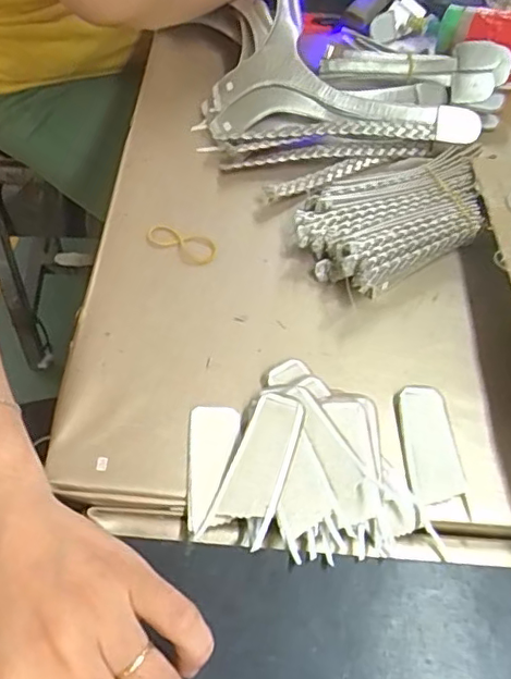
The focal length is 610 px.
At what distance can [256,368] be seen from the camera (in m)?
0.38

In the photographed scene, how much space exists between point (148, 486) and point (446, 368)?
0.639 ft

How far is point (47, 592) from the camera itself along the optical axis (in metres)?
0.22

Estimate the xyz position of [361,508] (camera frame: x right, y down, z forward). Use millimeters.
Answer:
(53, 85, 310)

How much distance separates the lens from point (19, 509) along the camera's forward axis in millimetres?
239

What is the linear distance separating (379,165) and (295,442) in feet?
0.86

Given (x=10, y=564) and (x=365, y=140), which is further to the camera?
(x=365, y=140)

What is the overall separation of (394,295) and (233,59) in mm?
272

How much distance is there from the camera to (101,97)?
68.5 centimetres

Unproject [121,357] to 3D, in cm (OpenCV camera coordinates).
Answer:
(-8.0, 1.1, 36.9)

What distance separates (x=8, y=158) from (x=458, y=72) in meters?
0.55

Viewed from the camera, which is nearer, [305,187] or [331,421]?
[331,421]

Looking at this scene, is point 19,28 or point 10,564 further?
point 19,28

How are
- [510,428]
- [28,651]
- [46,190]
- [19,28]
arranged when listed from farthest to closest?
1. [46,190]
2. [19,28]
3. [510,428]
4. [28,651]

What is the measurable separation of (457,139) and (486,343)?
0.18m

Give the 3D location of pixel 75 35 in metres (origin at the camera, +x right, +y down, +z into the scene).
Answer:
(-0.187, -0.316, 0.633)

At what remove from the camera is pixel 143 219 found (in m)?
0.43

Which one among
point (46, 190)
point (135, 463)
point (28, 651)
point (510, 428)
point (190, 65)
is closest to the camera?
point (28, 651)

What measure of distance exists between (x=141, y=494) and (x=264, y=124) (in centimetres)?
30.3

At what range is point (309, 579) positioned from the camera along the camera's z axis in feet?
0.95

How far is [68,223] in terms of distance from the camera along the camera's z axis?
910 millimetres

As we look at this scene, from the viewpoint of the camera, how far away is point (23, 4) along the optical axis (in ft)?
1.99

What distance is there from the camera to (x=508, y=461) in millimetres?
361
